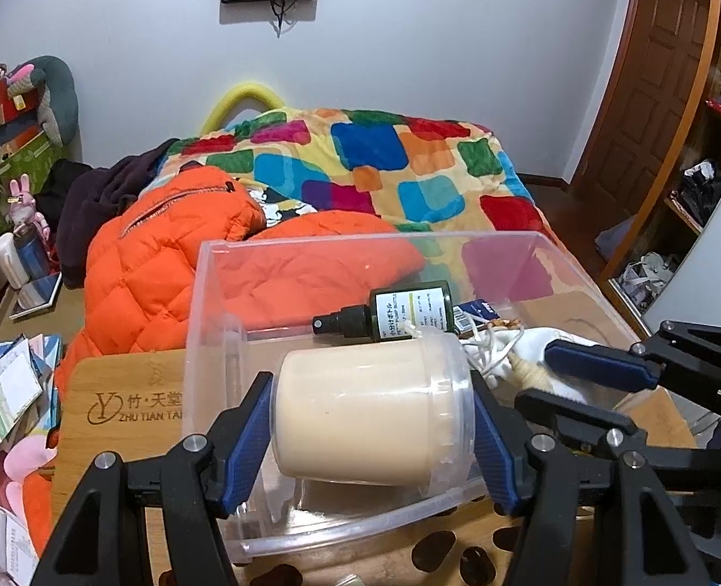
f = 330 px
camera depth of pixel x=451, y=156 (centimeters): 67.6
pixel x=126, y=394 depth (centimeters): 17.7
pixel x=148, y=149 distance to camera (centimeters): 127.6
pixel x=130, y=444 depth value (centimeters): 15.3
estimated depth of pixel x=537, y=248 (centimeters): 24.9
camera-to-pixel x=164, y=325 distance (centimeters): 25.0
